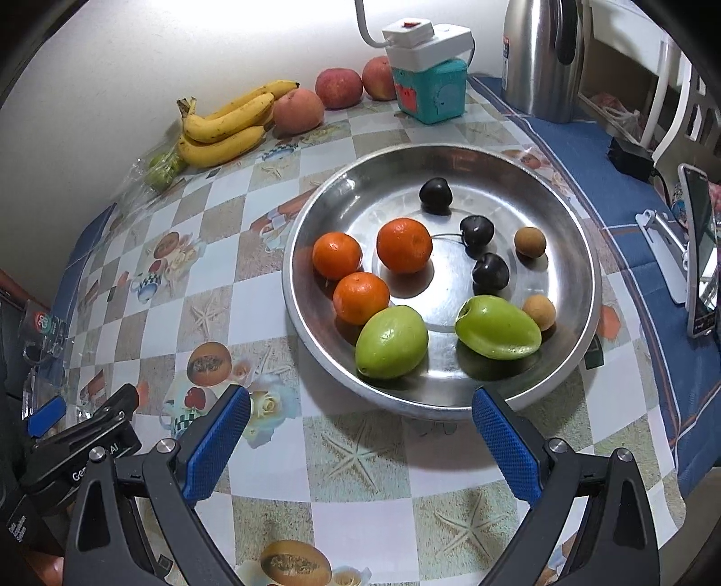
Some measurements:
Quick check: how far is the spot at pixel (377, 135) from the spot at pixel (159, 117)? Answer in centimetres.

46.2

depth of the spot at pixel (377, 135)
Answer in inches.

11.4

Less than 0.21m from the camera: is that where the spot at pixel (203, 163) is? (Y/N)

N

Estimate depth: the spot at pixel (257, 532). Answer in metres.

0.142

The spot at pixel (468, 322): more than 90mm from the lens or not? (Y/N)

Y

